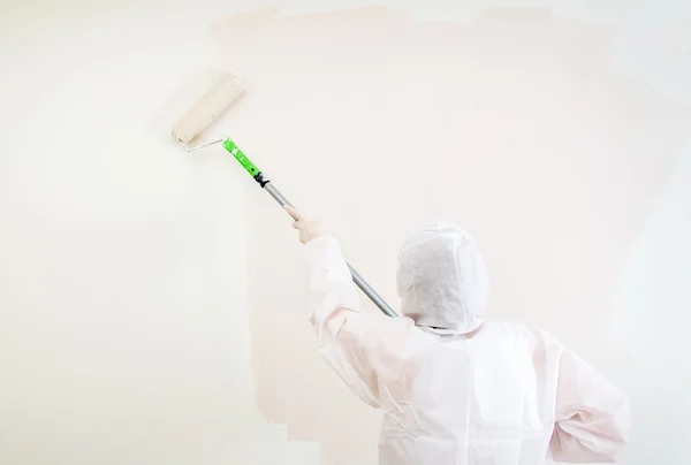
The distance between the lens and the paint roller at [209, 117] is 249cm.
